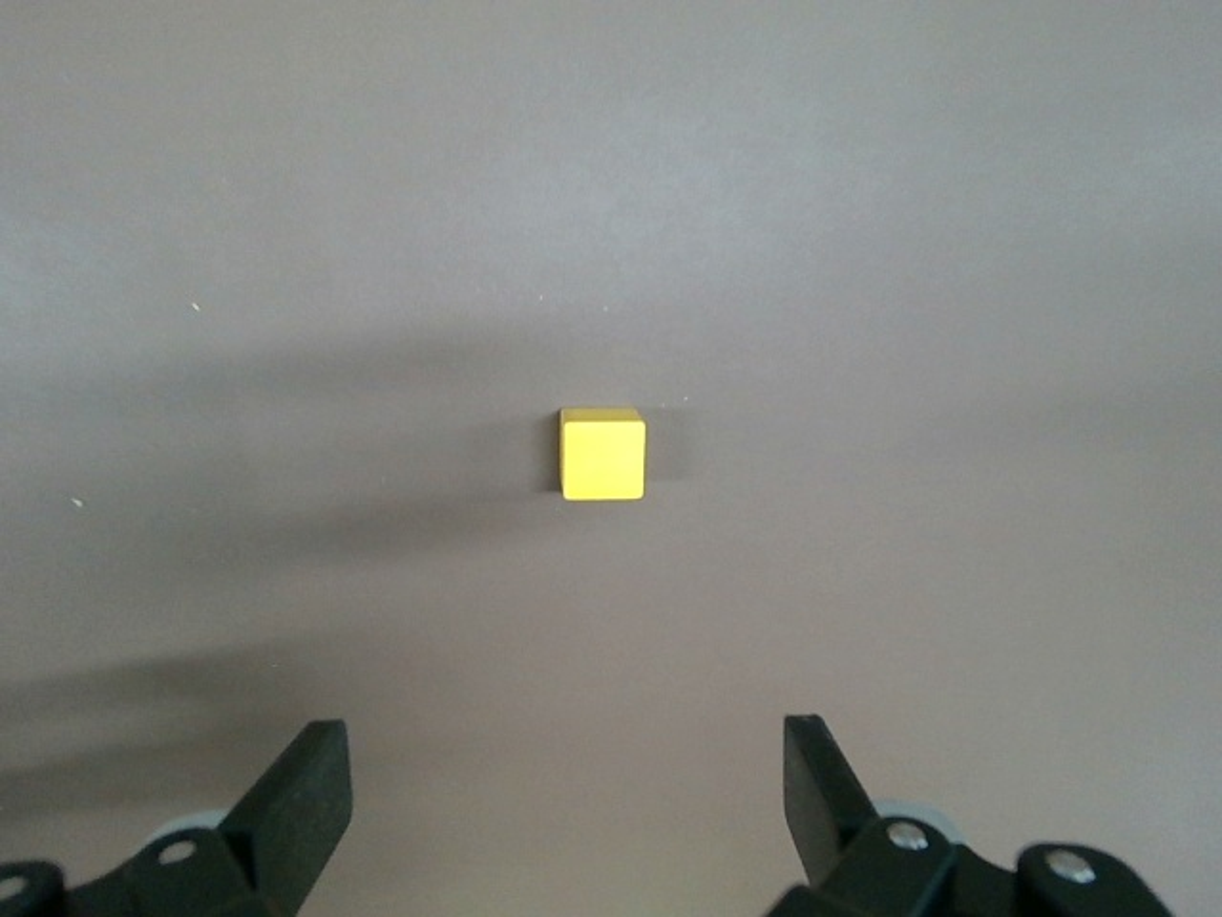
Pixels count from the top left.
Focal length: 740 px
* **the yellow block - width (centimeters):** 5.2
* **camera depth of the yellow block (centimeters):** 45.7
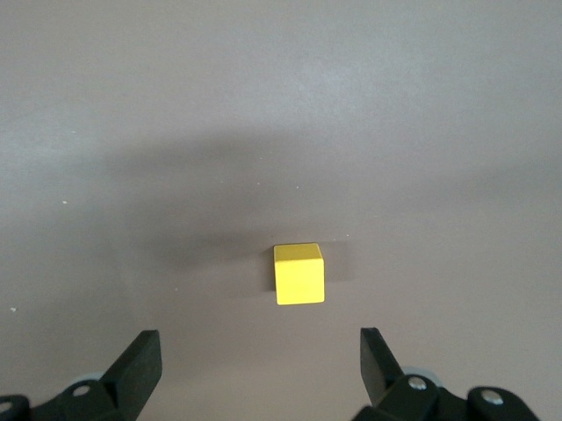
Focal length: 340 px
* **camera depth of the yellow block (centimeters):** 35.4
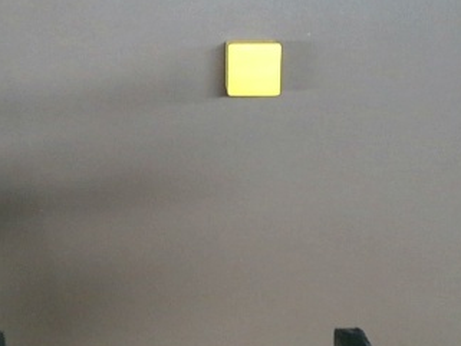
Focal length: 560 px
* **camera depth of the yellow block (centimeters):** 53.0
